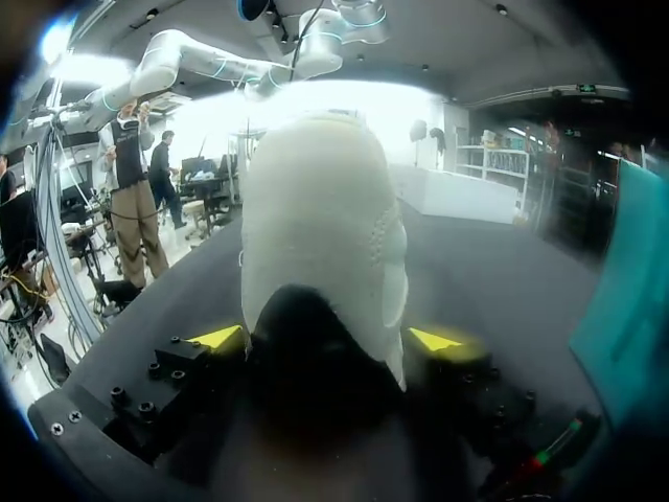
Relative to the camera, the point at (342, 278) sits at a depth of 6.2cm.
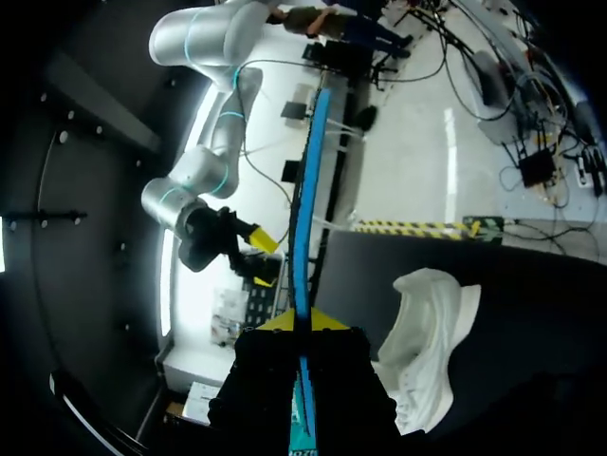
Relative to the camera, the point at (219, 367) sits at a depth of 276.5cm.
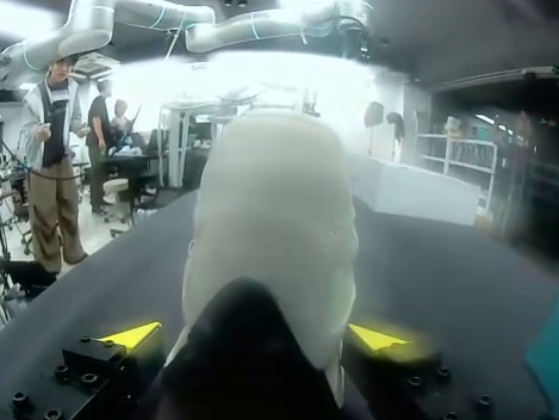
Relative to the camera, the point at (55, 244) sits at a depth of 132.8cm.
